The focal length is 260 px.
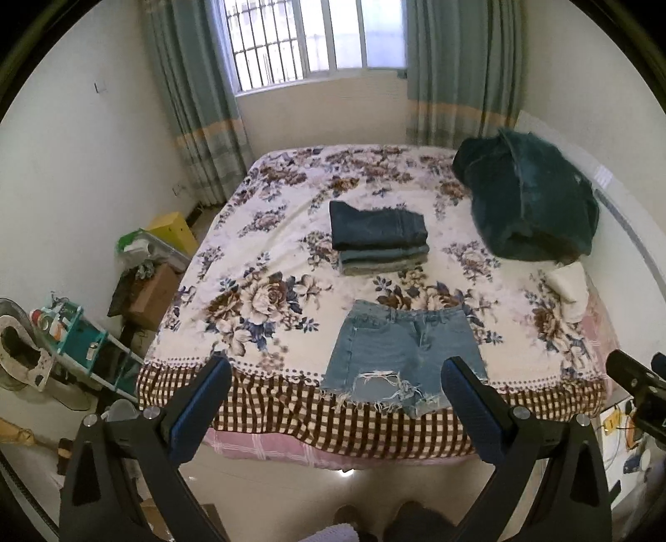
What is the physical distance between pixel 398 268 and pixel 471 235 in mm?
404

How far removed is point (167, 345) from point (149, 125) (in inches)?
70.94

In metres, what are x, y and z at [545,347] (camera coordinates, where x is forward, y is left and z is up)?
(0.617, -0.709, -0.222)

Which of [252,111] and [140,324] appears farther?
[252,111]

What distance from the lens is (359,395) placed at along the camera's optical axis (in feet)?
1.993

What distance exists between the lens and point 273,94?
1.558 meters

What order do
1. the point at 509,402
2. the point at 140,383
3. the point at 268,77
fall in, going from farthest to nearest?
the point at 268,77 → the point at 140,383 → the point at 509,402

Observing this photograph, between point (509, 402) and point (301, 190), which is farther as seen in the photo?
point (301, 190)

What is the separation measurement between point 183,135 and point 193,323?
1.795 metres

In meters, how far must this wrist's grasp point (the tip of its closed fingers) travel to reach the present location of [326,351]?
0.601

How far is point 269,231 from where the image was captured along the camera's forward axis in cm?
109.0

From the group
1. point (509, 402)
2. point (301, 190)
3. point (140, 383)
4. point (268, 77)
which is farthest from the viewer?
point (268, 77)

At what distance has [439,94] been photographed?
1339 mm

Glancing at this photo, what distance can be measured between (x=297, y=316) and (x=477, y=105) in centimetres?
190.7

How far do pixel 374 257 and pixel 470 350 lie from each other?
0.422 m

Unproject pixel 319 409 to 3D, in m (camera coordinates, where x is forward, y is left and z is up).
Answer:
(0.597, 0.038, -0.328)

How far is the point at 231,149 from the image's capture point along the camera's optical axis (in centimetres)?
178.9

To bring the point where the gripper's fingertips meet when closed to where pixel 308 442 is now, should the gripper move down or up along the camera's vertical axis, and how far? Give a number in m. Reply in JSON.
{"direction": "down", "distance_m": 0.369}

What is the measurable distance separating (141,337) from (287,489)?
1368 mm

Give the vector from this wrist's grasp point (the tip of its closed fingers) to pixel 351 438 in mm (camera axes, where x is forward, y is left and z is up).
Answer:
(416, -44, -354)

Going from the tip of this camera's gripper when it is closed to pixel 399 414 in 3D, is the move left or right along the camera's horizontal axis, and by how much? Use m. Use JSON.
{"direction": "right", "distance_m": 0.168}

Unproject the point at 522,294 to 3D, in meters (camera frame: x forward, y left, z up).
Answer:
(0.764, -0.704, -0.048)

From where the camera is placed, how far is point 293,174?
1.414 meters

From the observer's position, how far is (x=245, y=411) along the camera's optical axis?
606 millimetres

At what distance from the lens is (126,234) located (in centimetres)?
136.3

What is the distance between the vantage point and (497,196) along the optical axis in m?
0.838

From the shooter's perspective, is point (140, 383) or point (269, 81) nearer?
point (140, 383)
